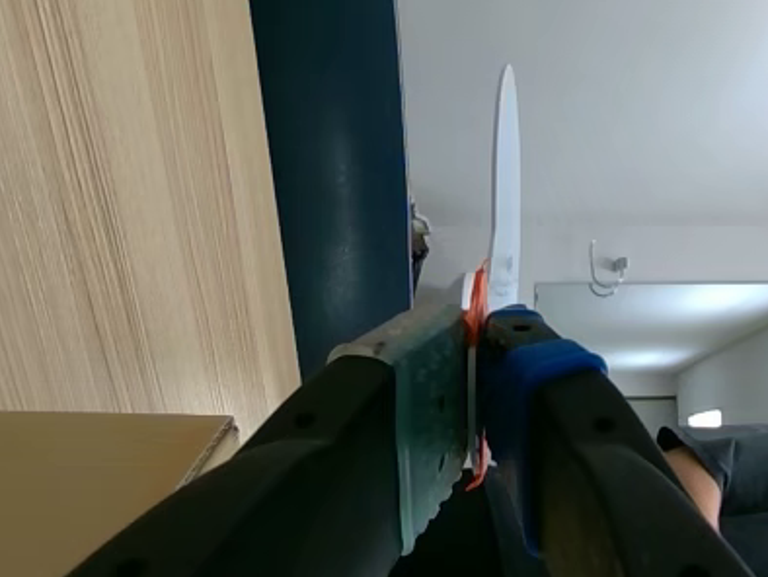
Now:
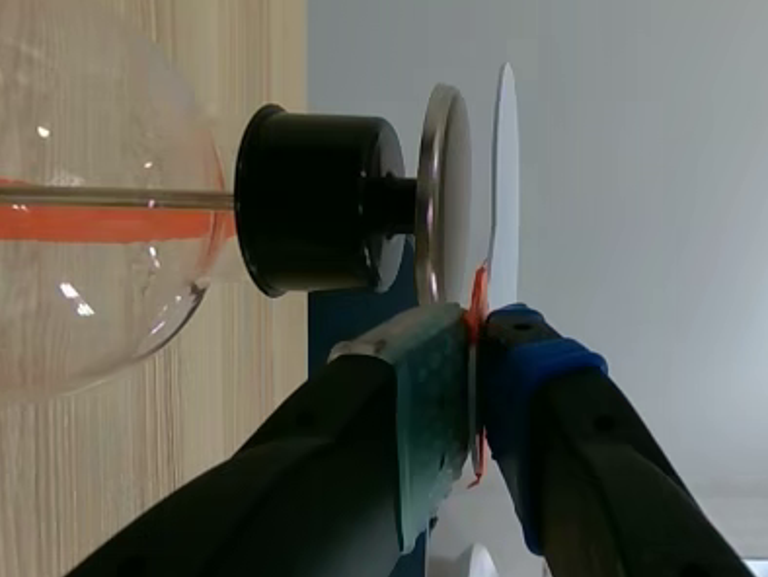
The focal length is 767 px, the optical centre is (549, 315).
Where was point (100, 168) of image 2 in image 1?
out of view
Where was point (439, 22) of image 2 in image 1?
out of view
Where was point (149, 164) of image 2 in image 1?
out of view
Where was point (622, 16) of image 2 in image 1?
out of view
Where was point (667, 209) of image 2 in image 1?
out of view
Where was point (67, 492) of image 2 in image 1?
out of view
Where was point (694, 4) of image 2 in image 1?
out of view
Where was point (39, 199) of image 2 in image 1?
out of view
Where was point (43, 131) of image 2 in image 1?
out of view
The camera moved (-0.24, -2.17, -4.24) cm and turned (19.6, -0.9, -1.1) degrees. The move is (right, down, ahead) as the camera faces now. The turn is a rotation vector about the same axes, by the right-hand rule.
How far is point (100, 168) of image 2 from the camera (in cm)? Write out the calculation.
In image 1: out of view, so can't triangulate
Estimated depth ≈ 13.8 cm
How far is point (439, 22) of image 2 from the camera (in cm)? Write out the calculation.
In image 1: out of view, so can't triangulate
Estimated depth ≈ 104.0 cm
